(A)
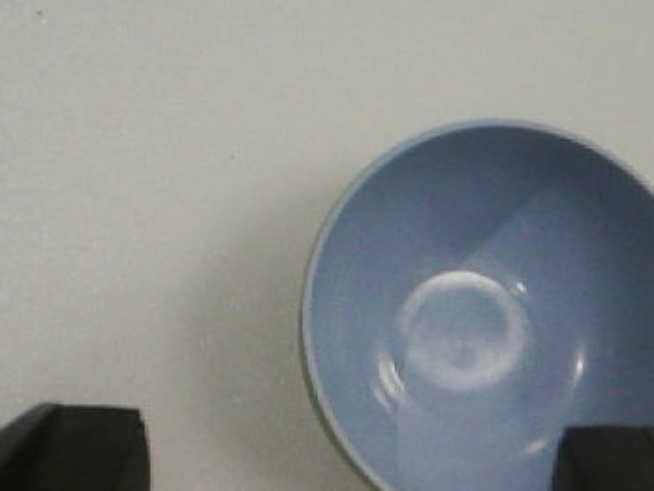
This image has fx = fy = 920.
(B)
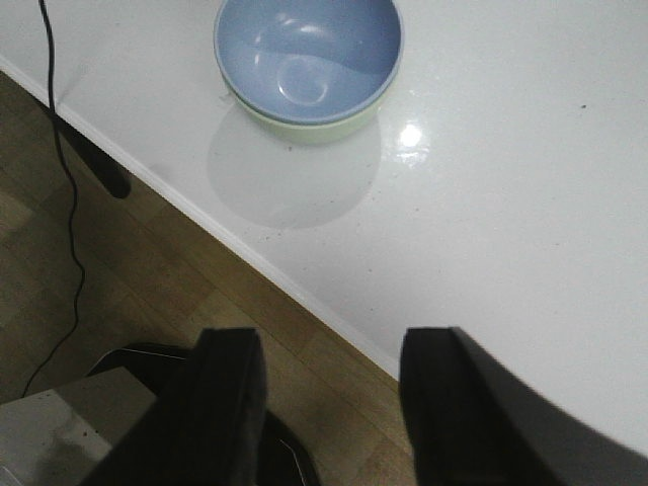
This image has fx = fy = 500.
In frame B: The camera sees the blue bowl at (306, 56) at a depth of 16.9 inches.
